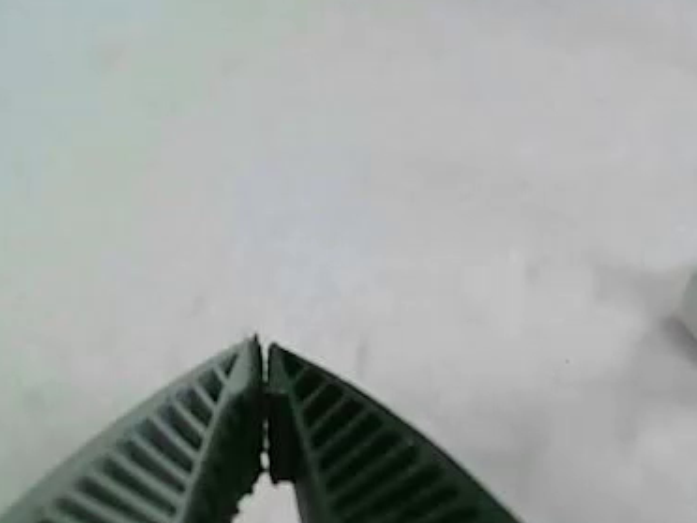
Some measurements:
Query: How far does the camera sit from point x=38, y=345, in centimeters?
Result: 21.3cm
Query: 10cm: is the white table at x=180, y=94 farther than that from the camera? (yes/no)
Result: yes
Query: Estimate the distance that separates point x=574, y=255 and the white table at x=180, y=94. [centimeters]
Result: 12.6cm
